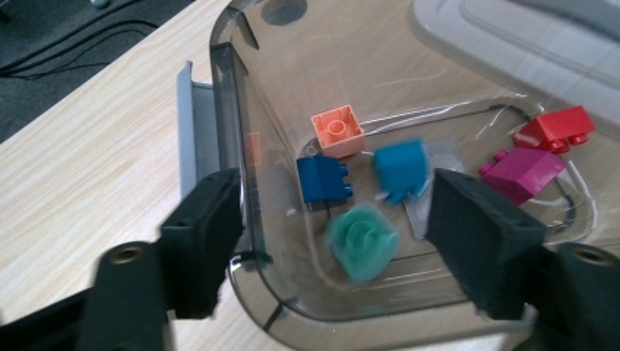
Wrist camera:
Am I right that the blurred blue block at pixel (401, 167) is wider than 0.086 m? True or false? False.
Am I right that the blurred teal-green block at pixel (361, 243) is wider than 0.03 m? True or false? True.
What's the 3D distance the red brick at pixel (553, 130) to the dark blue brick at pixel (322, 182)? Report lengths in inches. Best guess: 6.2 in.
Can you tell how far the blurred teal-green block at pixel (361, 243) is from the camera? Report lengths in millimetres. That's 209 mm.
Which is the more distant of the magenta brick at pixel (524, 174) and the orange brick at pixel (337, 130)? The orange brick, it's more distant.
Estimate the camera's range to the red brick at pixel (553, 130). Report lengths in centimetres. That's 20.8 cm.
